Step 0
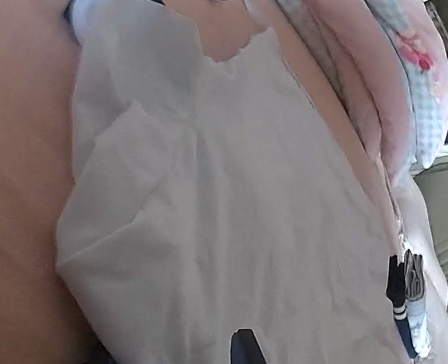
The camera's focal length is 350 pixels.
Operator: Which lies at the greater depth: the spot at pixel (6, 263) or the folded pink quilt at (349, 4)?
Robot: The folded pink quilt at (349, 4)
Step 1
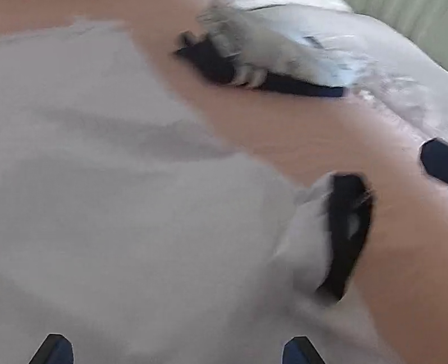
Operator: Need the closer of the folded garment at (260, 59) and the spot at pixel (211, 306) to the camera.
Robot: The spot at pixel (211, 306)
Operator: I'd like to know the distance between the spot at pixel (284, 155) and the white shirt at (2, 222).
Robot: 211 mm
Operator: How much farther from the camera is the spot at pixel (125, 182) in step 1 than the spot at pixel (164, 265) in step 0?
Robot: 69 mm
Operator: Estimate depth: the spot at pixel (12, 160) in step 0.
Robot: 100 mm
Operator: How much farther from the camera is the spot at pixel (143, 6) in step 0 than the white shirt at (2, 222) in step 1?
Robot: 54 mm
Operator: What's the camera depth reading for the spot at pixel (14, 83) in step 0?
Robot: 111 mm
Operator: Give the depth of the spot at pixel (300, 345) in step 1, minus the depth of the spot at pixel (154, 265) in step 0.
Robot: -24 mm
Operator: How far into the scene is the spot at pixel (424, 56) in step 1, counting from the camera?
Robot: 633 mm
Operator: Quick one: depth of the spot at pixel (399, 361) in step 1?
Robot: 167 mm
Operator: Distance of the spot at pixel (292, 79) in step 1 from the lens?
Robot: 381 mm
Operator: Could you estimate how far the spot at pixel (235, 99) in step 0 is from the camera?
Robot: 270 mm
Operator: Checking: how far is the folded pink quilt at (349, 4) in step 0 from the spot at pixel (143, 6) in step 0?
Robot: 649 mm
